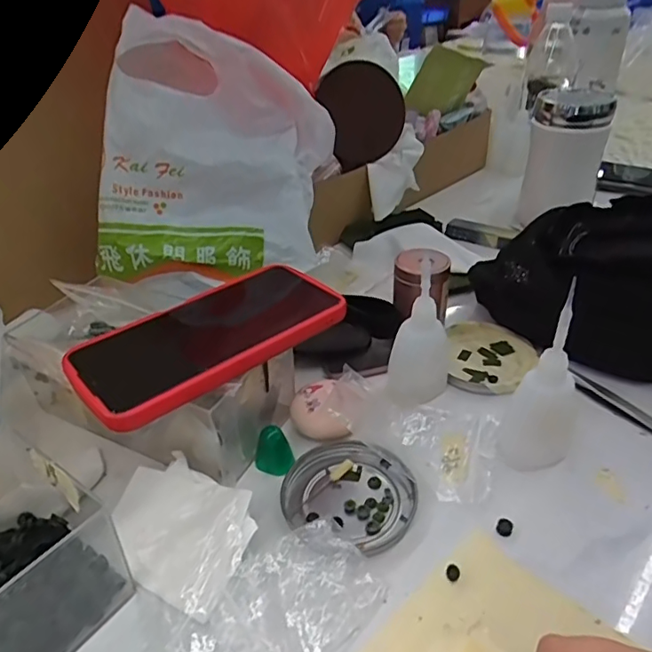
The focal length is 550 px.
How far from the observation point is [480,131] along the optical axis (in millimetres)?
757

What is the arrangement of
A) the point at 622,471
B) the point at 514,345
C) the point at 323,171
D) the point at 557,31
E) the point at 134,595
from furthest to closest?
the point at 557,31, the point at 323,171, the point at 514,345, the point at 622,471, the point at 134,595

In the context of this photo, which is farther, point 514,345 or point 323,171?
point 323,171

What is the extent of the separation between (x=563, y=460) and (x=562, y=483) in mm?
16

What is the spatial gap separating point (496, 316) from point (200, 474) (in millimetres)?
269

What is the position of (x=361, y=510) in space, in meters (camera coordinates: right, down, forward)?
(0.021, 0.109, 0.328)

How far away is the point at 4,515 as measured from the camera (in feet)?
1.010

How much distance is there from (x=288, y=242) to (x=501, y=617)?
332mm

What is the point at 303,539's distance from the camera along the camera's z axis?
0.294 m

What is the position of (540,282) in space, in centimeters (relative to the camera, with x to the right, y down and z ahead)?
(16.2, -3.3, 41.8)

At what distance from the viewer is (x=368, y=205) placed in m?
0.612

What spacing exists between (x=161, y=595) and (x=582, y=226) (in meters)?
0.378

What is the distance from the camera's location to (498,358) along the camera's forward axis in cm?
44.0

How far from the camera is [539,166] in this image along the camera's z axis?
2.082ft

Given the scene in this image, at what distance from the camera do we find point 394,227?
598mm

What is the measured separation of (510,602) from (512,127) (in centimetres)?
72.1

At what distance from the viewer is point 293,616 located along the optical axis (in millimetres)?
270

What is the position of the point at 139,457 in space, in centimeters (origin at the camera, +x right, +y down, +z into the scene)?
(-12.5, 8.8, 37.0)

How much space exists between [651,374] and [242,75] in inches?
15.71

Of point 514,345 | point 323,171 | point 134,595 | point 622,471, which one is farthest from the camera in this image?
point 323,171

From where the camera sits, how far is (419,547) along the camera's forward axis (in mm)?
307

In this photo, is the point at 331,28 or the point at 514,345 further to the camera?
the point at 331,28

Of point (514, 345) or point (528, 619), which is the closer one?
point (528, 619)
